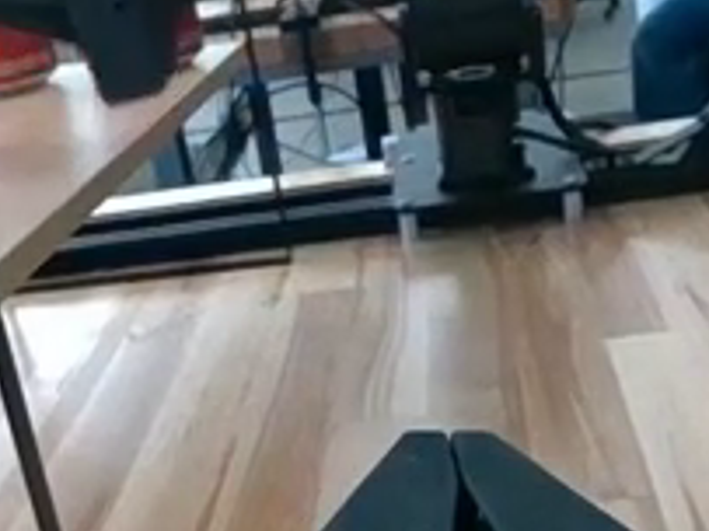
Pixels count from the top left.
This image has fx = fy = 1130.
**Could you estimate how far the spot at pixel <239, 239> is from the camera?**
77.6cm

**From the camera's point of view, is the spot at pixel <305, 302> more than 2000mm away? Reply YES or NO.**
NO

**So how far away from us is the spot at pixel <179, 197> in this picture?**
85.7cm

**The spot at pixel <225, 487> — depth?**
48.6cm

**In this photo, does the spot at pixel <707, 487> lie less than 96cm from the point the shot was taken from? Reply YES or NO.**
YES

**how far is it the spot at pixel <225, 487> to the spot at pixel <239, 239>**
31.2cm

